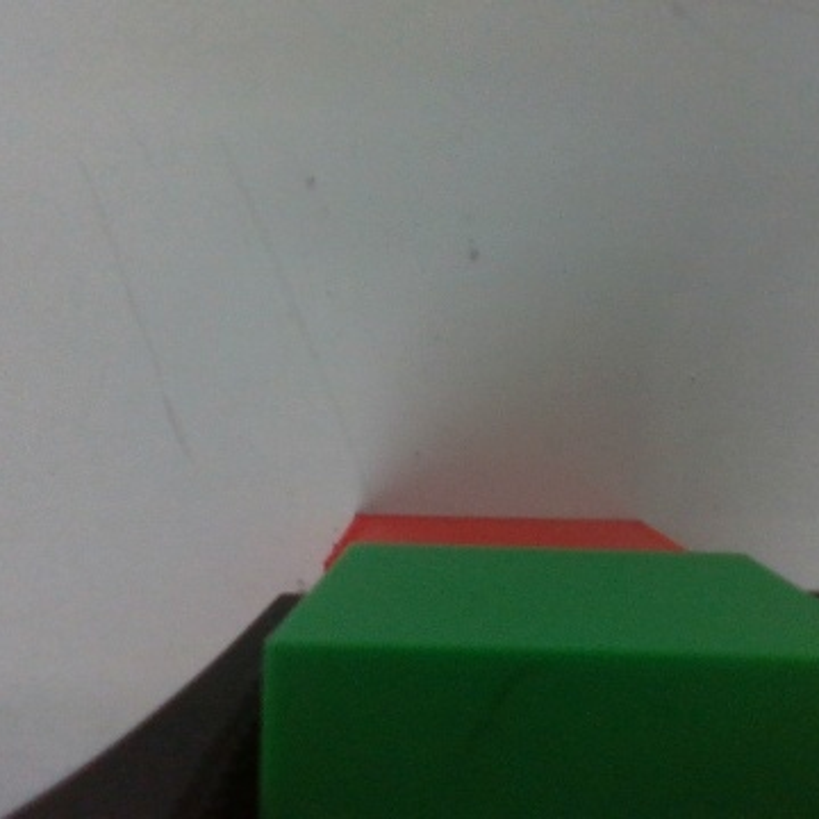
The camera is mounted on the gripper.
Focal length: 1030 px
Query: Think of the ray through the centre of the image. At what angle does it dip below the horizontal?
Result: 87 deg
